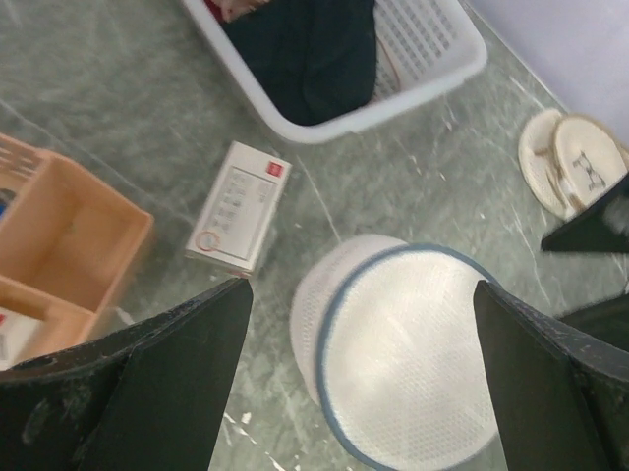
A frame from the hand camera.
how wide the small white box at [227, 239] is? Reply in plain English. The small white box at [227, 239] measures 0.055 metres across.
